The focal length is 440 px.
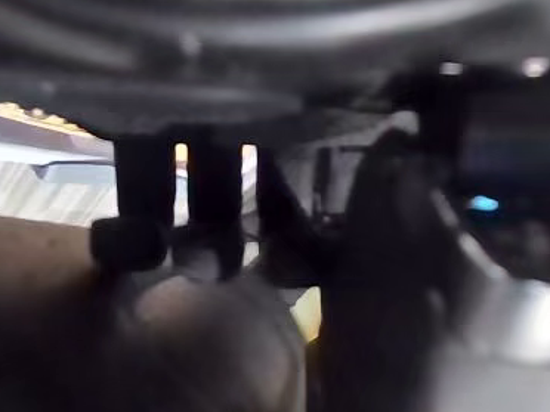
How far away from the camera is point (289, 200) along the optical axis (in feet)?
0.373

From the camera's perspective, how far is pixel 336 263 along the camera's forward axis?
7.3cm

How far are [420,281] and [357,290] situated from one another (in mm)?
14

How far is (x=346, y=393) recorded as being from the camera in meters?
0.064

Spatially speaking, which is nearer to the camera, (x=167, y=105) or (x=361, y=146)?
(x=167, y=105)

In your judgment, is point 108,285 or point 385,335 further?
point 108,285

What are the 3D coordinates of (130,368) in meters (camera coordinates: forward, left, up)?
(0.073, 0.025, -0.028)

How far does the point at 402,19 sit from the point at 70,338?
5.8 centimetres

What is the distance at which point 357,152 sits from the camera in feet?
0.376

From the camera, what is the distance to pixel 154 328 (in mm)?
92

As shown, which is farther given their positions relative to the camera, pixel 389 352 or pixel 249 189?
pixel 249 189

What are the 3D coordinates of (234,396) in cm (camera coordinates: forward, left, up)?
(8.7, 0.8, -3.9)

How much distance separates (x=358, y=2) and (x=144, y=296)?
3.24 inches

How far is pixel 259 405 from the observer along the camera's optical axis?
0.288 feet

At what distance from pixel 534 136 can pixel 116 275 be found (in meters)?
0.088

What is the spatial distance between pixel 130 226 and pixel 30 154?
0.984 feet

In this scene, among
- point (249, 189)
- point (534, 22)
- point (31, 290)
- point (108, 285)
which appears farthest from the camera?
point (249, 189)

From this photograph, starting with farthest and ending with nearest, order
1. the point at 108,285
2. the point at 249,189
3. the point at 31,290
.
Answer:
the point at 249,189 > the point at 108,285 > the point at 31,290

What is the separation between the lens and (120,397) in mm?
63

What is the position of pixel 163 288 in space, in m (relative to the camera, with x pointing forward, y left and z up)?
(0.109, 0.028, -0.021)

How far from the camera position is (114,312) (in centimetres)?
8.4

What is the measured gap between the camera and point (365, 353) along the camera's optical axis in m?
0.059

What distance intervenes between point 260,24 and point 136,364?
2.40 inches
